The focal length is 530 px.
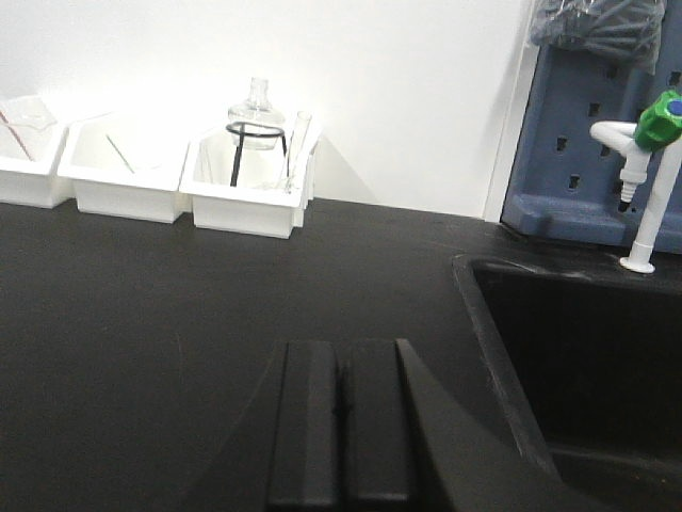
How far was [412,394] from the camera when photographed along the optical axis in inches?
3.74

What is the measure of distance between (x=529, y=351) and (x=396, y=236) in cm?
25.6

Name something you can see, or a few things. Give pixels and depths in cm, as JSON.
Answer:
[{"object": "blue pegboard rack", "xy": [581, 160], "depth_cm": 86.9}, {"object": "black sink", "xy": [580, 352], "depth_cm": 77.3}, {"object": "green-capped tap", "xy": [635, 162], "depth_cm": 55.9}]

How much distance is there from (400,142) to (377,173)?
0.065 m

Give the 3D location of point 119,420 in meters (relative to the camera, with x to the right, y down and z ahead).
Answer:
(-0.152, 0.125, 0.365)

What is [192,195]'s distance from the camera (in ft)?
2.251

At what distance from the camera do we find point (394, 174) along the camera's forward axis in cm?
91.9

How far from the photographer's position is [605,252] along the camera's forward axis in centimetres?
82.8

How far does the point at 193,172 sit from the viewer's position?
0.689 meters

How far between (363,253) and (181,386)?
0.354m

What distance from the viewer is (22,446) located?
0.332m

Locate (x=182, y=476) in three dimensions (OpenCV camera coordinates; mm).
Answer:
(-97, 146, 326)

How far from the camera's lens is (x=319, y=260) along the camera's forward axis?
2.197 feet

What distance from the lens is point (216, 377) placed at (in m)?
0.423

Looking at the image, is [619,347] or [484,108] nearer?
[619,347]

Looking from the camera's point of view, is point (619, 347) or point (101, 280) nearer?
point (101, 280)

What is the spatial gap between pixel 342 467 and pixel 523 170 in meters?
0.872

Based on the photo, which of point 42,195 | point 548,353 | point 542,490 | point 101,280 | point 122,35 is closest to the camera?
point 542,490
